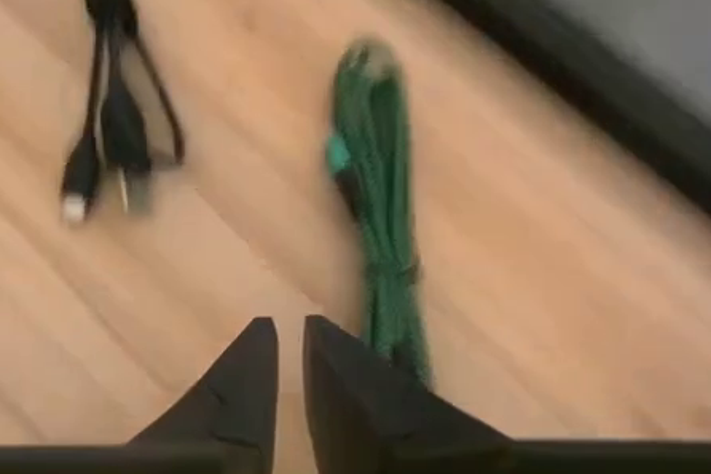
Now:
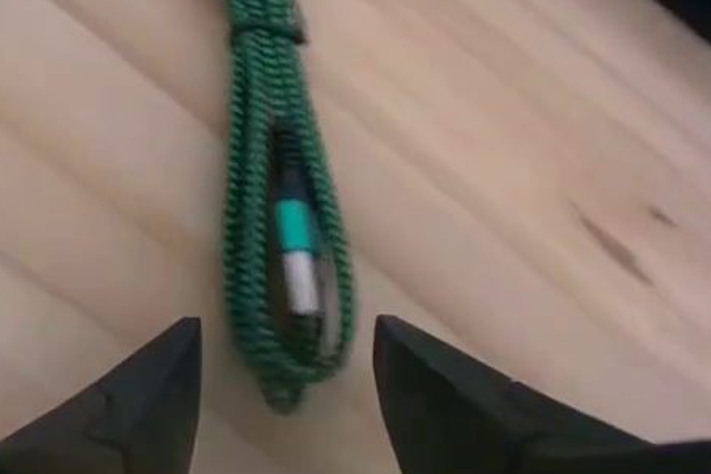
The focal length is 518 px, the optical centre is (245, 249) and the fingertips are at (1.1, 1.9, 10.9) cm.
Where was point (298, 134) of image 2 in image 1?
[411, 351]
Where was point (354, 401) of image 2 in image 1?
out of view
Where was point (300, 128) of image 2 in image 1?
[413, 346]
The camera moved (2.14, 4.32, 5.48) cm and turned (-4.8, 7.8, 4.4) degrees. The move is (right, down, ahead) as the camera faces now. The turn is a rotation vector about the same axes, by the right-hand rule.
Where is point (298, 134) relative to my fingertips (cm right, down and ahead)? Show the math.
Same point in image 1: (411, 351)
Lens distortion: small
With the camera's turn undone = (411, 351) rotated by (4.8, -7.8, -4.4) degrees = (340, 294)
Parallax in y = 294 - 134 = 160 px
Pixels from centre = 294 - 249 = 45 px
Depth = (focal length * move down - pixels from centre * move ahead) / parallax = (518 * 4.32 - 45 * 5.48) / 160 = (2237.76 - 246.6) / 160 = 1991.16 / 160 = 12.4 cm
Right of the camera = (x - centre x) * depth / focal length = (298 - 245) * 12.4 / 518 = 1.3 cm
Down from the camera = (y - centre y) * depth / focal length = (134 - 249) * 12.4 / 518 = -2.8 cm
Offset = (right, down, depth) - fingertips = (1.3, -2.8, 12.4) - (1.1, 1.9, 10.9) = (0.2, -4.7, 1.5) cm
If I closed now, would that point be between the fingertips? no
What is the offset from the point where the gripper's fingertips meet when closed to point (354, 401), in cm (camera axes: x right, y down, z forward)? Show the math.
Same point in image 1: out of view, so can't triangulate
Depth by eye ~ 12.4 cm
Right of the camera = (x - centre x) * depth / focal length = (354 - 245) * 12.4 / 518 = 2.6 cm
Down from the camera = (y - centre y) * depth / focal length = (401 - 249) * 12.4 / 518 = 3.6 cm
Offset = (right, down, depth) - fingertips = (2.6, 3.6, 12.4) - (1.1, 1.9, 10.9) = (1.5, 1.7, 1.5) cm
If I closed now, would that point be between the fingertips? no
